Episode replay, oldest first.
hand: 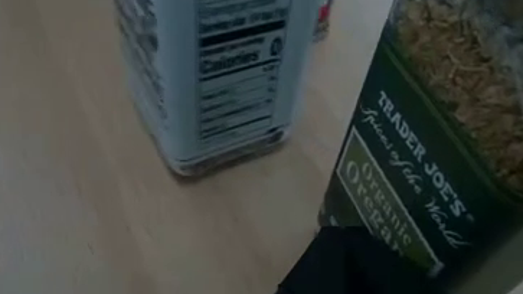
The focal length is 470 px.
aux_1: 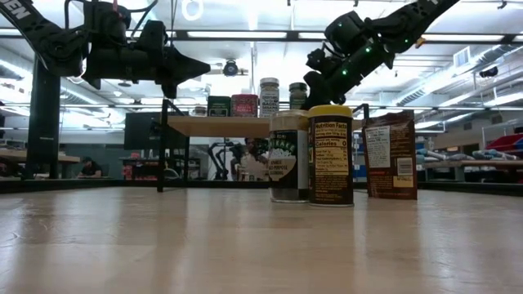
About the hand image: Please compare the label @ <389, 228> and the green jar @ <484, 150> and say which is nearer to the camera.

The green jar

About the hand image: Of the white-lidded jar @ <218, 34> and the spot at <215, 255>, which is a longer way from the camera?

The spot at <215, 255>

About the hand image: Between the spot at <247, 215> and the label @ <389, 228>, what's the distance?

5.3 centimetres

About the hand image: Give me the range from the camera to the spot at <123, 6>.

11.9 centimetres

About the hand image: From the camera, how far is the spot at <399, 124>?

8.1 centimetres

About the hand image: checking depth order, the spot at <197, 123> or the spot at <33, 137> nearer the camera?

The spot at <197, 123>

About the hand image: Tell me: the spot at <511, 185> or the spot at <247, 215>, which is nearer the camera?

The spot at <511, 185>

